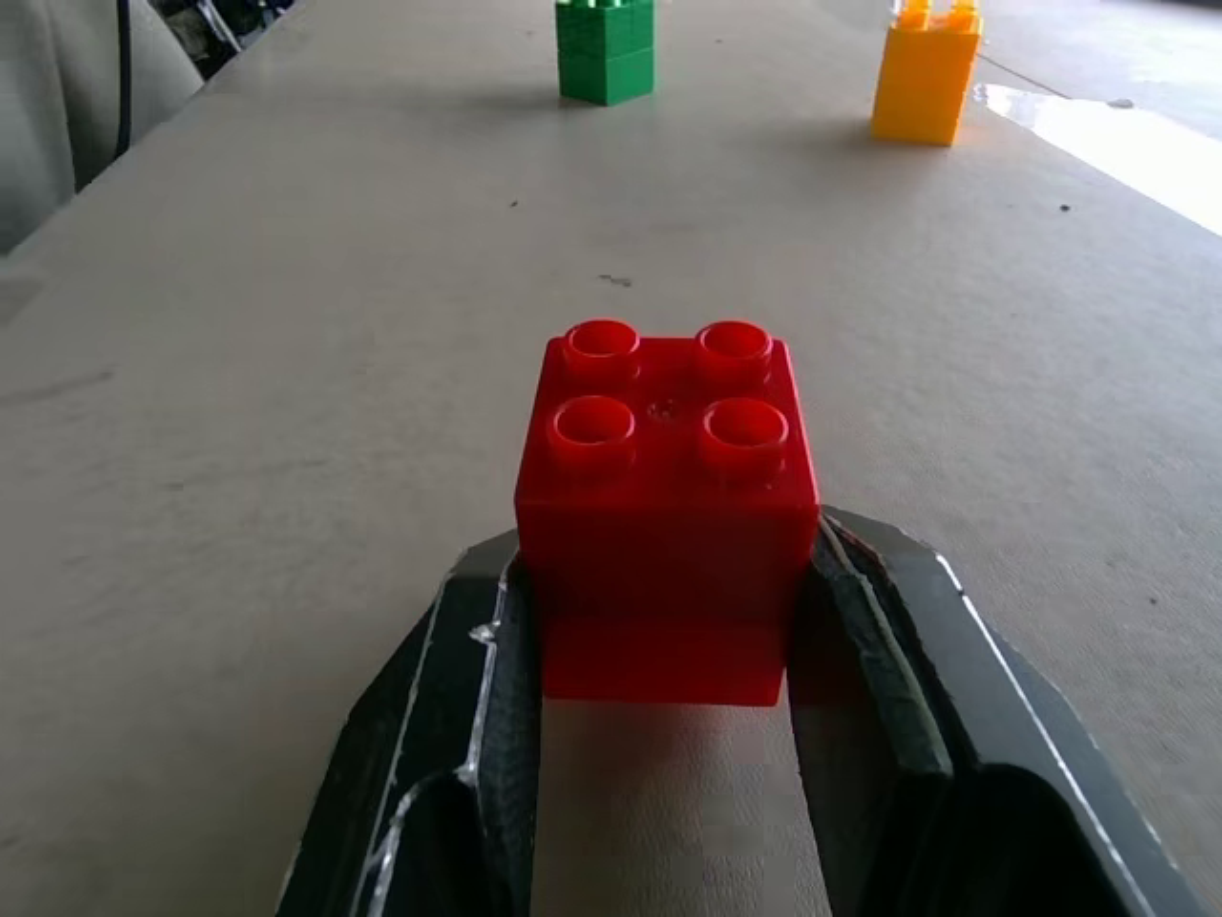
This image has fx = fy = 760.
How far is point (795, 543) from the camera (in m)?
0.074
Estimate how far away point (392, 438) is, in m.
0.150
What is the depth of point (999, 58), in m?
0.348
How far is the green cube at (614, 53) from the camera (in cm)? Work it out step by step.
Real size ≈ 4.0 cm
Edges: (558, 53), (655, 53)
Size in pixels = 655 - 558 = 97 px
Depth = focal length · real size / size in pixels = 760 · 4.0 / 97 = 31.3 cm
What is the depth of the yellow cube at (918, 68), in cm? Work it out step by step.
Real size ≈ 3.0 cm
Edges: (880, 61), (970, 79)
Size in pixels = √((970 - 880)² + (79 - 61)²) = 92 px
Depth = focal length · real size / size in pixels = 760 · 3.0 / 92 = 24.8 cm
